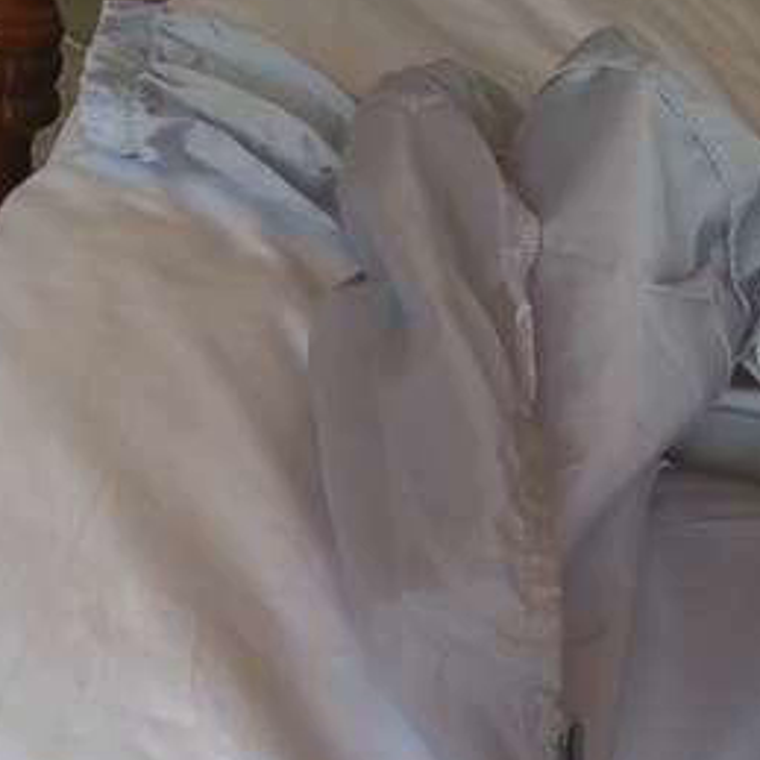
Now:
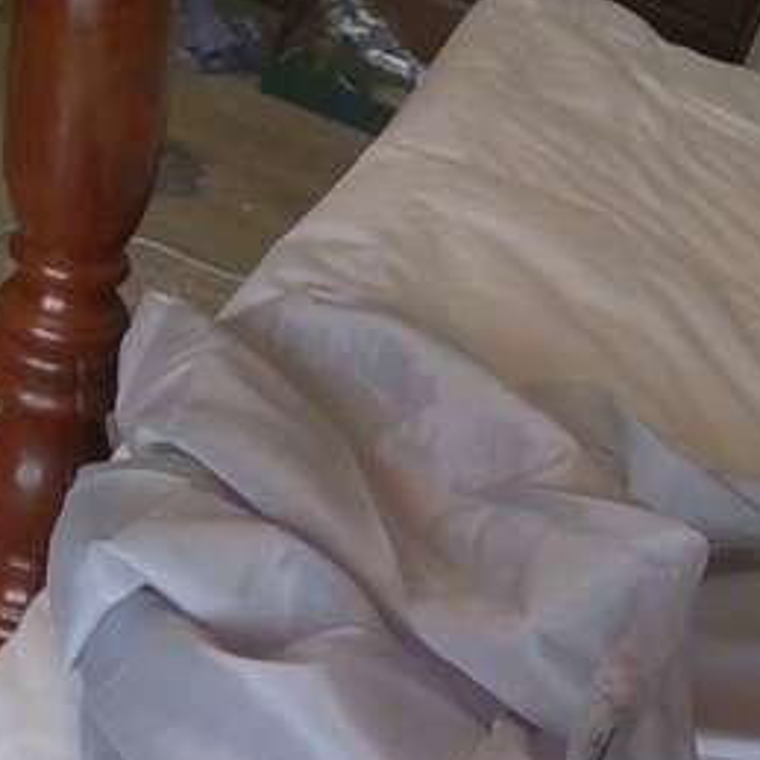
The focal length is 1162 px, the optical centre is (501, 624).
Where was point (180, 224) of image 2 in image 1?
[82, 5]
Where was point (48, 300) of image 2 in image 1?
out of view
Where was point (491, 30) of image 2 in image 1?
out of view
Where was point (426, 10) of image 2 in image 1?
out of view
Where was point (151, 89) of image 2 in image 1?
out of view
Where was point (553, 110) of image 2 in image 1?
out of view
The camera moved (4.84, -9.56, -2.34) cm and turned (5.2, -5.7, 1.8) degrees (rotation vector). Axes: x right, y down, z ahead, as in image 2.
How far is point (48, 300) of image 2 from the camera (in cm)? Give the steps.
In image 1: out of view, so can't triangulate
Depth by eye ≈ 78.3 cm
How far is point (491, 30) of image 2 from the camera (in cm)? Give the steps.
In image 1: out of view, so can't triangulate
Depth by eye ≈ 134.2 cm
